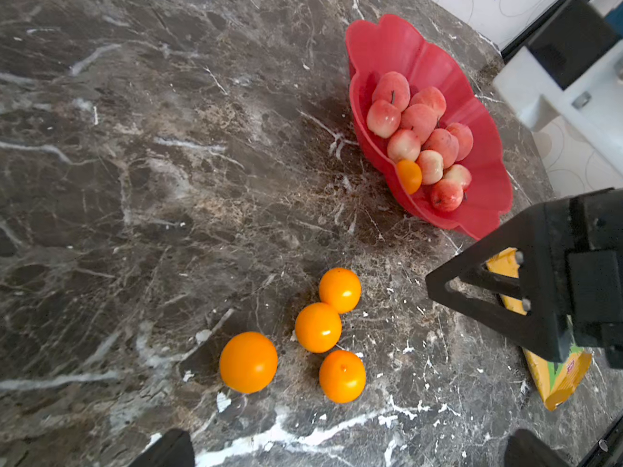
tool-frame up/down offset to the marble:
Up 40 mm.
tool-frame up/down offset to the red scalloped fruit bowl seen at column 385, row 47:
Up 130 mm.
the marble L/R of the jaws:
Left.
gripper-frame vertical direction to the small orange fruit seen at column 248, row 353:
Down.
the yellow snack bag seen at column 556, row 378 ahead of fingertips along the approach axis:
229 mm.
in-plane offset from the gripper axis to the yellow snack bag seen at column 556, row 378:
Right 257 mm, down 204 mm.
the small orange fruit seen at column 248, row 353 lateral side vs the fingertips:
Left.
